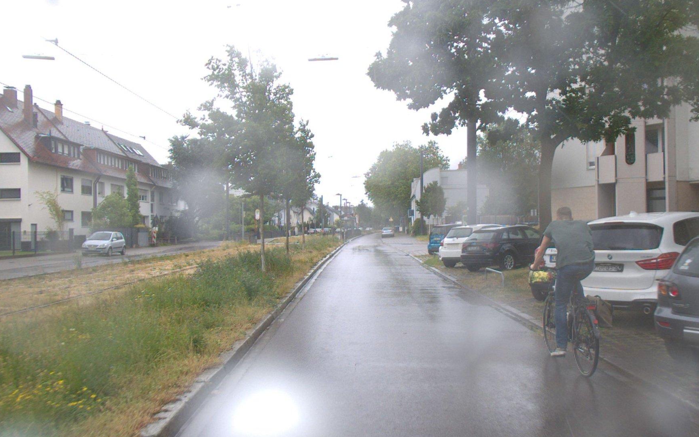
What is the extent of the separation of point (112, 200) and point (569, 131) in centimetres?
4439

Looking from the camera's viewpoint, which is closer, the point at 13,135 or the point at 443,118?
the point at 443,118

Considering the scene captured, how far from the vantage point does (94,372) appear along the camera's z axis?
5.34 m

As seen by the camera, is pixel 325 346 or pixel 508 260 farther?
pixel 508 260

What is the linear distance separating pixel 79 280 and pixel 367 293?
1099cm

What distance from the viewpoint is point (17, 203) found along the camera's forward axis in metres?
48.9

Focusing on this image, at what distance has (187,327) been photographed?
847cm

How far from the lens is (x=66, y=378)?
17.4 ft

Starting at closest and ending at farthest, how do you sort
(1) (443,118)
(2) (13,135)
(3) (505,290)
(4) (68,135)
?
(3) (505,290) → (1) (443,118) → (2) (13,135) → (4) (68,135)

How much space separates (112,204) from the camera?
52.8 meters

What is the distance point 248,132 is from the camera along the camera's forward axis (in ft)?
53.4

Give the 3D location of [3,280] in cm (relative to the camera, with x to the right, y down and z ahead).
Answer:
(-1034, 176, 1973)

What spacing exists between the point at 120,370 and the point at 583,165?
32.2 m

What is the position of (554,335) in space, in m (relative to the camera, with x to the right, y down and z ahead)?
(2.40, 1.30, 7.52)

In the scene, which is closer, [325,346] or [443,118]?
[325,346]

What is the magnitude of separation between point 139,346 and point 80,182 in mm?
55077

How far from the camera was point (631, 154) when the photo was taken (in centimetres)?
3149

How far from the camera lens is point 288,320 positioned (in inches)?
420

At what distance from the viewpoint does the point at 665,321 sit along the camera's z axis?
6509mm

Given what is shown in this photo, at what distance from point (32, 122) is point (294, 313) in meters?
50.9

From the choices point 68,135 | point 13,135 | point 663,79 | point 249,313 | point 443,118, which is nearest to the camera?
point 249,313

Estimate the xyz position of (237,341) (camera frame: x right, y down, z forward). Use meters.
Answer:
(-1.34, 1.40, 7.79)

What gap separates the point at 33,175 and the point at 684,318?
51021 millimetres
